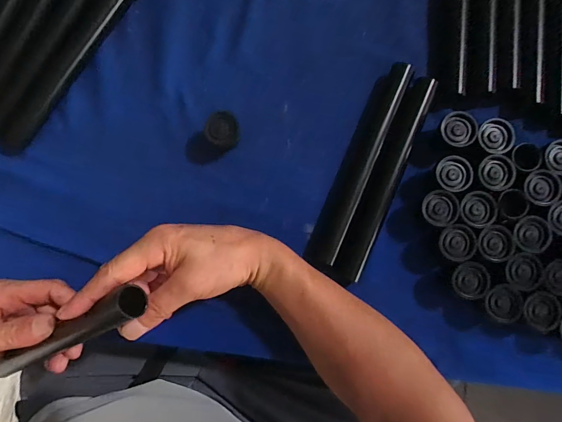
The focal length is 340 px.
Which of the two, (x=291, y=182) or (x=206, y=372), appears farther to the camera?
(x=206, y=372)

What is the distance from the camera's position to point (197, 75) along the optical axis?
37.9 cm

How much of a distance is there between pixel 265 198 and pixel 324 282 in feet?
0.379

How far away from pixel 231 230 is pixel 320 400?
0.870 feet

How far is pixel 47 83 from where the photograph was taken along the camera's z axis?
0.360 metres

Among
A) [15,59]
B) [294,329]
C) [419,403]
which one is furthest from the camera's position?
[15,59]

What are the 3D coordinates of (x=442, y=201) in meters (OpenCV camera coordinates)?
(0.157, -0.009, 0.330)

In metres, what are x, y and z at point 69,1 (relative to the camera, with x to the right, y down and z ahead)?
(-0.225, -0.223, 0.363)

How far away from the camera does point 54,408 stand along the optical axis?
1.305 feet

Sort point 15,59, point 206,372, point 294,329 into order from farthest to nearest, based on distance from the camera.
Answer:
point 206,372
point 15,59
point 294,329

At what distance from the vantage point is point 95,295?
250 mm

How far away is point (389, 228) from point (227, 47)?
26.9 centimetres

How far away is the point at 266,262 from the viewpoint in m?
0.293

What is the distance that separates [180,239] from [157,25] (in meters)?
0.258

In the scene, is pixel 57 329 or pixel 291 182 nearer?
pixel 57 329

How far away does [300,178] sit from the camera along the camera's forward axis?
0.371 m

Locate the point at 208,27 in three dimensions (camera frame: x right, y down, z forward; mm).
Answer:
(-82, -206, 383)

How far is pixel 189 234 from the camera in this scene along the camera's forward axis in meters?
0.275

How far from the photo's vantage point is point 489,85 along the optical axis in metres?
0.338

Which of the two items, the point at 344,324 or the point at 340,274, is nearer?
the point at 344,324

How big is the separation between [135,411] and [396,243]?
0.327m

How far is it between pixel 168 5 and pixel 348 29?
0.666 ft

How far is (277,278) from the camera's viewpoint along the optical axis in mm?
296
